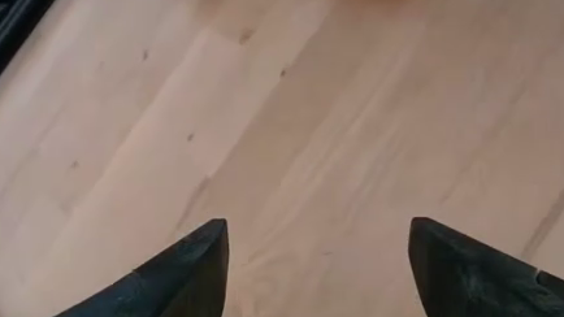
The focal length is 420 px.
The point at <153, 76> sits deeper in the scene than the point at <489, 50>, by 4 inches.
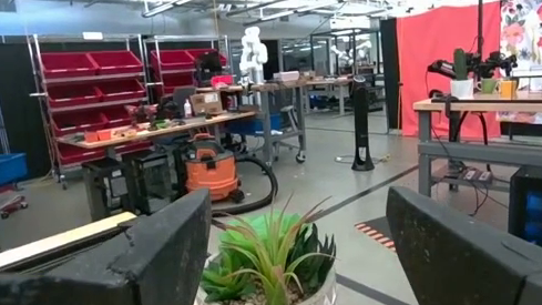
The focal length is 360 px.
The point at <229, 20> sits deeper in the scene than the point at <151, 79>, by 42 inches.
